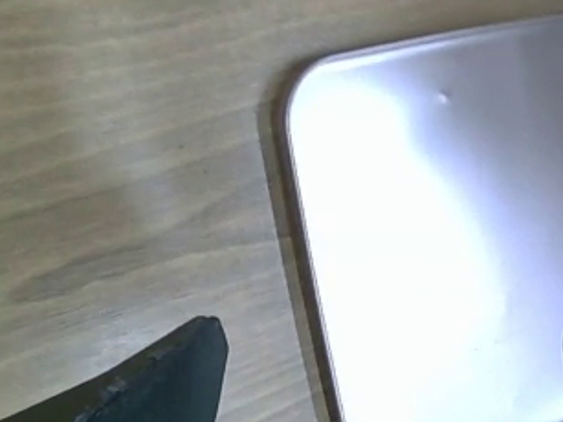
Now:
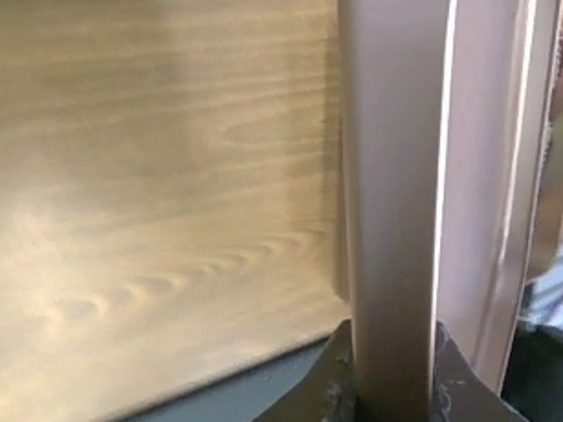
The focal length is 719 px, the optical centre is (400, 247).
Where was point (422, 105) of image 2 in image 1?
moved
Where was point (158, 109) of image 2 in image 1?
out of view
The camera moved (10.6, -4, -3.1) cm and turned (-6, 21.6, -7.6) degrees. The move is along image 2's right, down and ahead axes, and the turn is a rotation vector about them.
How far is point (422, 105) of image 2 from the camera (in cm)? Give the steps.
Match in image 1: it moved, so can't triangulate
Depth by eye ≈ 8.3 cm
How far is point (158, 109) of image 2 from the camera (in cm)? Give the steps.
Match in image 1: out of view, so can't triangulate
Depth by eye ≈ 35.0 cm
